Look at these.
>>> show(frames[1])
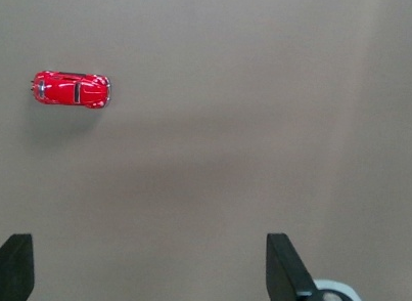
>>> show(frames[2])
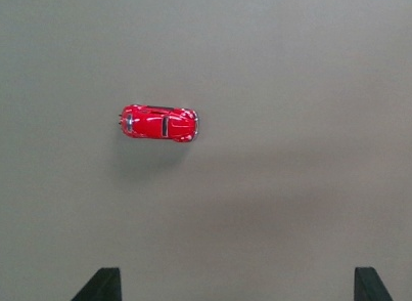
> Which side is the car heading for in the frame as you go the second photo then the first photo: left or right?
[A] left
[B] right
[A]
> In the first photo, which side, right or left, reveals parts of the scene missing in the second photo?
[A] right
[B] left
[A]
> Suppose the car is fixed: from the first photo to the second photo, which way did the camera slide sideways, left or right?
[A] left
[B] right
[A]
